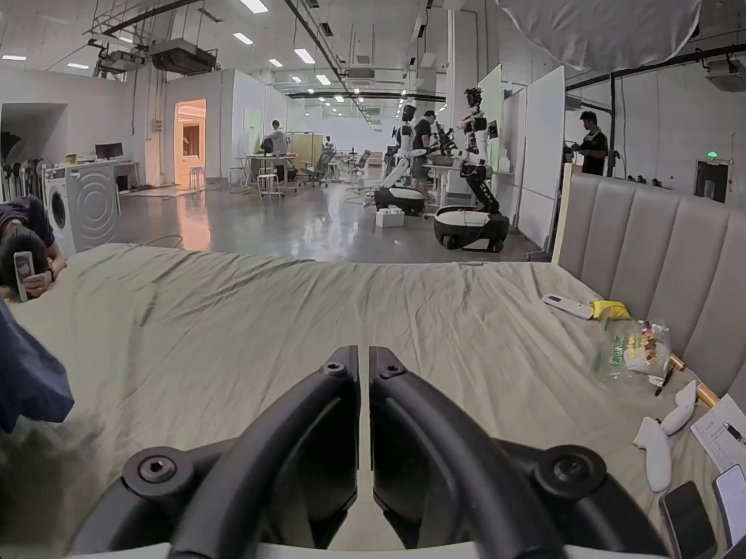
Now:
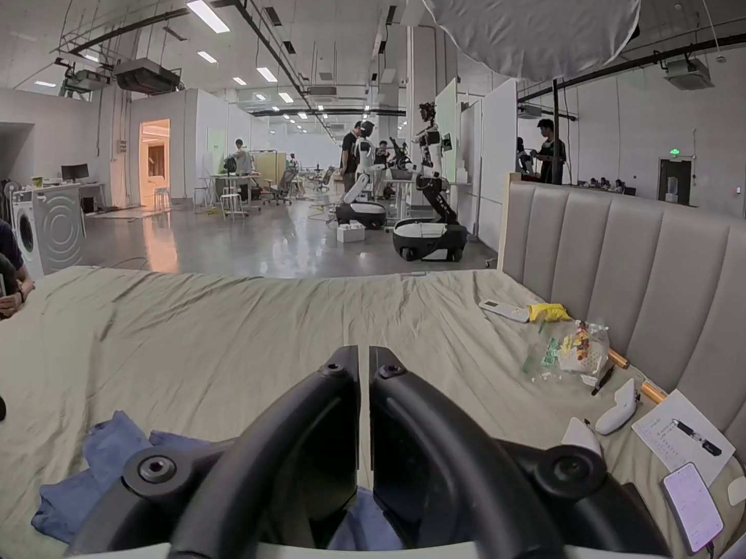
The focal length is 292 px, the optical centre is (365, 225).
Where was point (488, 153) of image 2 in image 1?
[532, 143]
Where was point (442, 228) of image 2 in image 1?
[485, 218]
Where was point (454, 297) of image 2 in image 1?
[516, 290]
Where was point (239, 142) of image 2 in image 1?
[275, 123]
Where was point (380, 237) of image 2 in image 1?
[419, 224]
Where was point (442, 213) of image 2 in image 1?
[485, 202]
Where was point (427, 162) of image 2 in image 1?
[473, 149]
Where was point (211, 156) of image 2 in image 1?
[247, 137]
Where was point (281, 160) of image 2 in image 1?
[318, 142]
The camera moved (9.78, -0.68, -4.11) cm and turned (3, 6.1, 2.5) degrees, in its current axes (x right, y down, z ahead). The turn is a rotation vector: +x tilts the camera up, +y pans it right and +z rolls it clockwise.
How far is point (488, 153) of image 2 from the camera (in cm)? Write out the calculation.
Same point in image 1: (532, 143)
Lens distortion: too large to triangulate
Depth by eye ≈ 303.8 cm
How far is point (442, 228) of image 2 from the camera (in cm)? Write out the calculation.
Same point in image 1: (485, 218)
Lens distortion: small
Without the rotation = (485, 218) rotated by (-3, -6.1, -2.5) degrees = (450, 229)
Disparity in x = 450 − 442 = 8 px, too small to triangulate
Depth by eye ≈ 268.6 cm
